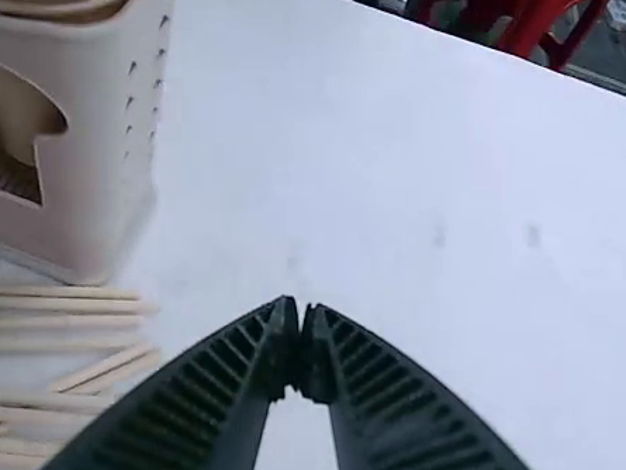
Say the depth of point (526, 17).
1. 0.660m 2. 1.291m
2

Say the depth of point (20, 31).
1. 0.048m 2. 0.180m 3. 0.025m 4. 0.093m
2

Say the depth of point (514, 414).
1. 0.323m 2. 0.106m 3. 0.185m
1

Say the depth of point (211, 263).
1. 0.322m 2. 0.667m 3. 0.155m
1

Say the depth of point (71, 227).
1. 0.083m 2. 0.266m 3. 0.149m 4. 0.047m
2

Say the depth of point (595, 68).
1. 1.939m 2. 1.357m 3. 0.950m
1

